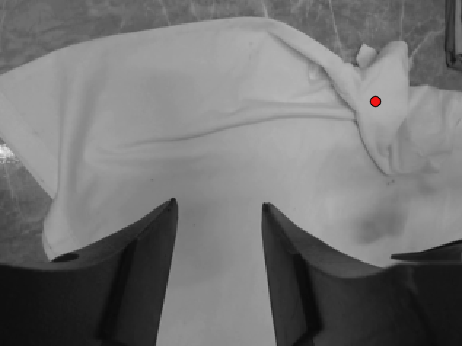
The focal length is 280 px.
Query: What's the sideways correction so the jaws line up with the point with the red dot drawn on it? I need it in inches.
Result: Right by 7.6 inches
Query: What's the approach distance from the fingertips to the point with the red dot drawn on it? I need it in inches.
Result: Roughly 8.9 inches
